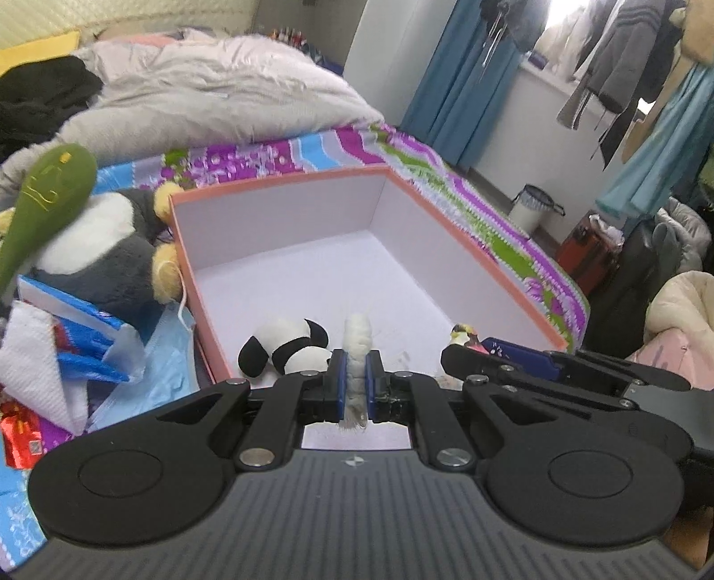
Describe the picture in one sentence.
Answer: A black gripper reaches over an open box with pink edges holding a few soft toys, set on a patterned cover in a cluttered bedroom.
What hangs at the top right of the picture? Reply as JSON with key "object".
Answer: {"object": "clothes"}
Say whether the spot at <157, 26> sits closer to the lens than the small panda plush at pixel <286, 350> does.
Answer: No.
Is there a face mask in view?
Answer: Yes, a light blue face mask is on the left.
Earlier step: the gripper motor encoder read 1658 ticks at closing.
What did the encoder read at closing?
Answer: 1658 ticks
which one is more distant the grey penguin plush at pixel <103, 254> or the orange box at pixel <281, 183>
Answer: The orange box.
